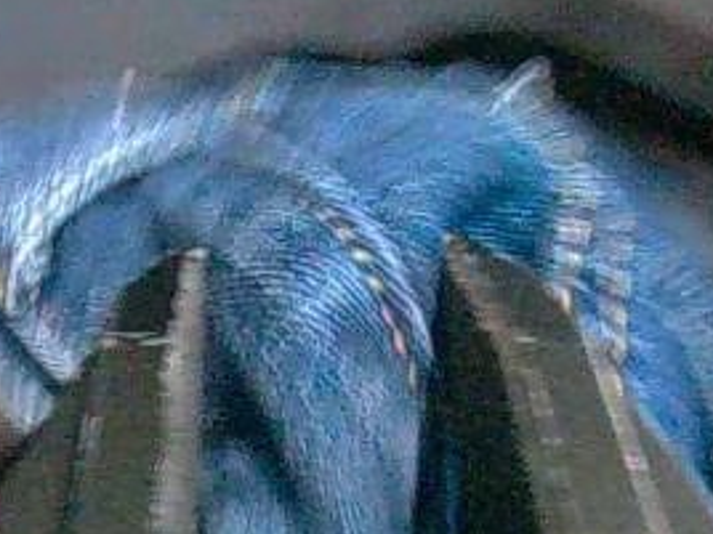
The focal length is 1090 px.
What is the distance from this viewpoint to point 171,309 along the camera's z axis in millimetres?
90

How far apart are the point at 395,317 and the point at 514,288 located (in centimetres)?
1.6

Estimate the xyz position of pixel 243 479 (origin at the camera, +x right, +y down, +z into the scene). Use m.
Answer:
(-0.011, 0.020, 0.105)

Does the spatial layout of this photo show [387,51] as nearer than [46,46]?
No

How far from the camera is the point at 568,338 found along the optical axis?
9.2 centimetres

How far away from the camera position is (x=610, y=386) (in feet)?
0.287

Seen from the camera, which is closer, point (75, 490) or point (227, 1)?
point (75, 490)

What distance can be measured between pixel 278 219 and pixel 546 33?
0.251 metres

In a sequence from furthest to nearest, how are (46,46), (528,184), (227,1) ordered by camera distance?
(227,1)
(46,46)
(528,184)

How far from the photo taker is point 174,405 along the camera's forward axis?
0.083 meters

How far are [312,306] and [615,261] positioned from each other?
0.133ft

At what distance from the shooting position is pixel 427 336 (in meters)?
0.108

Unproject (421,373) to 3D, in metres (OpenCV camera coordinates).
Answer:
(0.006, 0.010, 0.107)

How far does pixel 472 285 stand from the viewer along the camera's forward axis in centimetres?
9.6

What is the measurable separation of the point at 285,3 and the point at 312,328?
0.628 feet

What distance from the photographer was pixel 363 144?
0.133 m

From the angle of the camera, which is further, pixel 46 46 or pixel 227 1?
pixel 227 1

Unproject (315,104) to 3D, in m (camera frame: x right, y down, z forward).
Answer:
(-0.006, -0.022, 0.144)

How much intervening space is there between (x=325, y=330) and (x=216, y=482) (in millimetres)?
18

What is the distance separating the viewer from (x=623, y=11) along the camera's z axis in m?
0.334

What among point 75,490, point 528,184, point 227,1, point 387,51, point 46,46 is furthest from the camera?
point 387,51

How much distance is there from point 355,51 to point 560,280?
0.634 feet

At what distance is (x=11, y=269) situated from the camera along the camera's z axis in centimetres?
12.3
